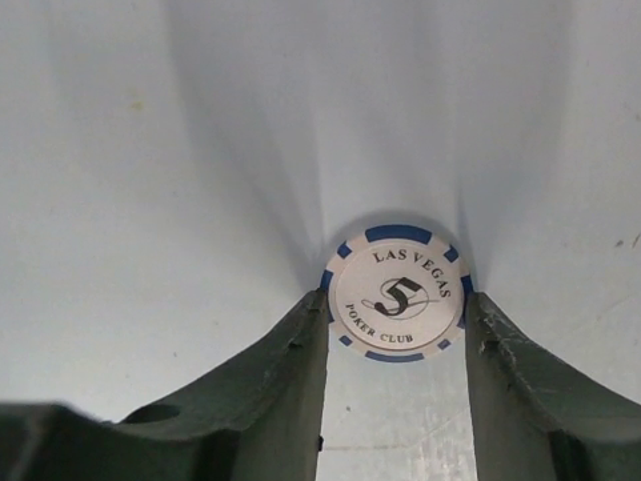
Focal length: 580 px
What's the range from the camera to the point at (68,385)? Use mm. It's roughly 178mm from the lens.
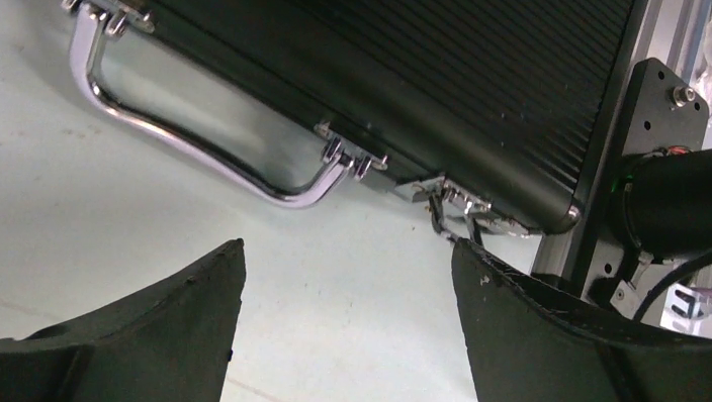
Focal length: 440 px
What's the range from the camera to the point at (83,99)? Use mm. It's roughly 169mm from the lens.
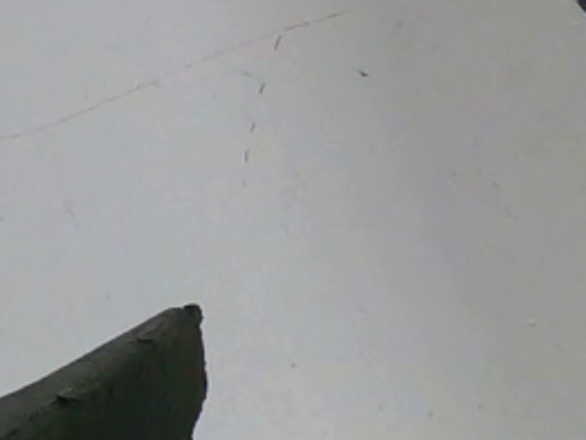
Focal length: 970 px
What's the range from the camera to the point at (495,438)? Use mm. It's roughly 353mm from the lens.
